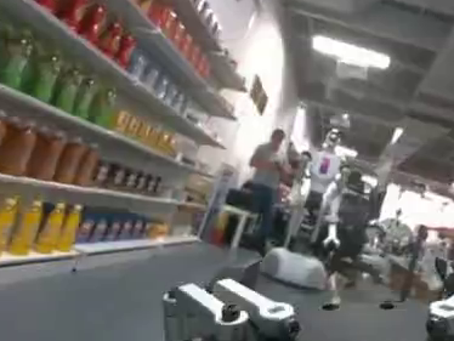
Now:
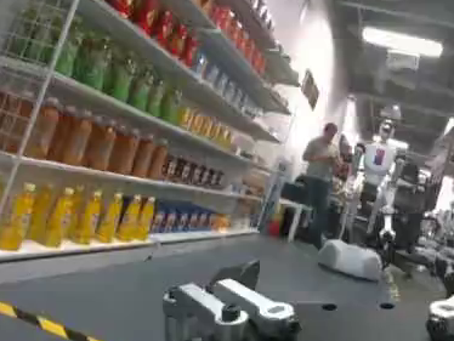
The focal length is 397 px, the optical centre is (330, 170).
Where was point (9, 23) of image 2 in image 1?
out of view
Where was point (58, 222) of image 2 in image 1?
out of view
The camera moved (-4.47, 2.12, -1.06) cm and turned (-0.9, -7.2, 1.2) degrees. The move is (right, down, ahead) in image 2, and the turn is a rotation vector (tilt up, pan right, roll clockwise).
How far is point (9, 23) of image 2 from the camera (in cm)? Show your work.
Match in image 1: out of view, so can't triangulate
Depth by eye ≈ 132.7 cm
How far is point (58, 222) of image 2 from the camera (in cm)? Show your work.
Match in image 1: out of view, so can't triangulate
Depth by eye ≈ 156.0 cm
